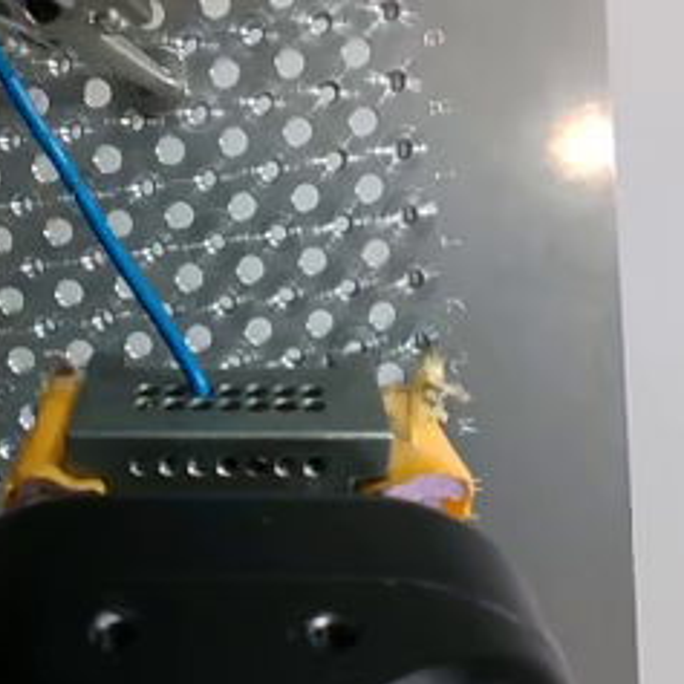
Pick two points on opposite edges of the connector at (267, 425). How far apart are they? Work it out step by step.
Actual size ≈ 4.2 cm
Edge pixels: (70, 425), (388, 425)
Apparent size = 388 − 70 = 318 px
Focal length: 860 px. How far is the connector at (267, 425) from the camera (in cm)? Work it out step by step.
Distance = focal length × actual size ÷ apparent size = 860 × 4.2 ÷ 318 = 11.4 cm
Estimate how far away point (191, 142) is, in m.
0.269
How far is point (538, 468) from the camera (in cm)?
28.1
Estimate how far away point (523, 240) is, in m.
0.266
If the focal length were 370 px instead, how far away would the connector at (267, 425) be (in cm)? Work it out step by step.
Distance = focal length × actual size ÷ apparent size = 370 × 4.2 ÷ 318 = 4.9 cm
